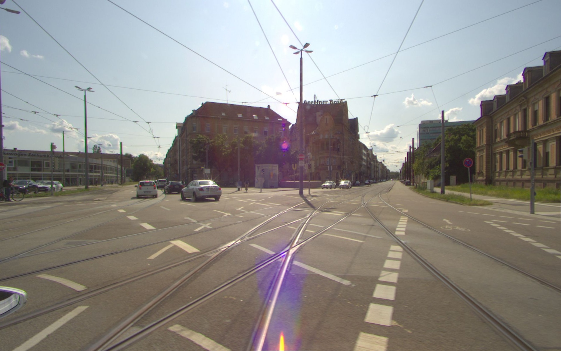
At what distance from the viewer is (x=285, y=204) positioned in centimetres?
1792

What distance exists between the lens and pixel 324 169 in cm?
7804

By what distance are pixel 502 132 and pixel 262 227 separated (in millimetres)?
45522

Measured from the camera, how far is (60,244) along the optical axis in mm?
6724

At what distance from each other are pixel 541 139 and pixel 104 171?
87261 mm

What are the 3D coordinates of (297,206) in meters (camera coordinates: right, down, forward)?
(0.97, 1.39, 16.28)

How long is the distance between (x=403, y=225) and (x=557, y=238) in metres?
3.88

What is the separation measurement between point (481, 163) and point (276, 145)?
37583 millimetres

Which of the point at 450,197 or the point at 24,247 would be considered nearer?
the point at 24,247

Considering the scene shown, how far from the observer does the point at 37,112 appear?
18.6m

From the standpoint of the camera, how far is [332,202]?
18643 millimetres

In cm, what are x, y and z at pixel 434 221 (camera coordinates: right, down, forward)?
(552, 141, 1032)

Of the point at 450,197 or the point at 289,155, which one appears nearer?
the point at 450,197

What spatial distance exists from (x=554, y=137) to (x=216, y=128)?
57.8 meters

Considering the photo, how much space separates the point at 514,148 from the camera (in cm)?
3593

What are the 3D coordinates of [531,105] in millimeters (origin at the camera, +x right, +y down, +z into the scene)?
(27421, -7902, 31313)

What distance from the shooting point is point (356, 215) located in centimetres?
1201

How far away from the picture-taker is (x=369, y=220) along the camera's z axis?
34.1 feet

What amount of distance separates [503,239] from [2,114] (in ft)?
97.9

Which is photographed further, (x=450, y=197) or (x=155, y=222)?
(x=450, y=197)

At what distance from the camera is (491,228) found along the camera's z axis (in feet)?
30.5

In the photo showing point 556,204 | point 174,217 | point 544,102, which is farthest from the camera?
point 544,102

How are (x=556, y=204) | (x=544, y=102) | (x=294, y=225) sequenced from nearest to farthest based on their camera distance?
(x=294, y=225) → (x=556, y=204) → (x=544, y=102)
